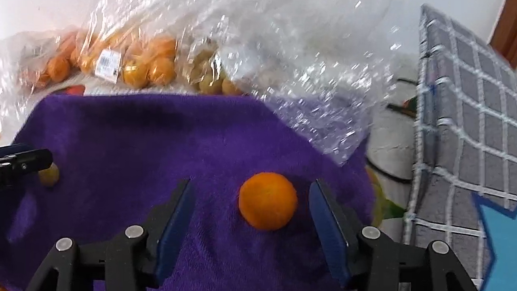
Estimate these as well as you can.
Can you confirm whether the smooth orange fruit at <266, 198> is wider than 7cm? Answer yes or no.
No.
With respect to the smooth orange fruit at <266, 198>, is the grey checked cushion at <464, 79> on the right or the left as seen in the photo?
right
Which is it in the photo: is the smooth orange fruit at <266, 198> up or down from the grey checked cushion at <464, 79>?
down
